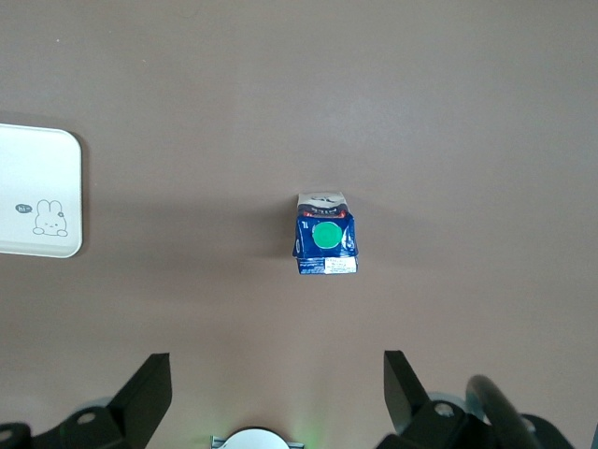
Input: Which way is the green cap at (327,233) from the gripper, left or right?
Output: right
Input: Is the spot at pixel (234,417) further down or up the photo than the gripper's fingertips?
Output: down
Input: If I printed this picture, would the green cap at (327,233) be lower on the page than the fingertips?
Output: no
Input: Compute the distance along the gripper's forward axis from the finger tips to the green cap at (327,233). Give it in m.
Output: 0.302
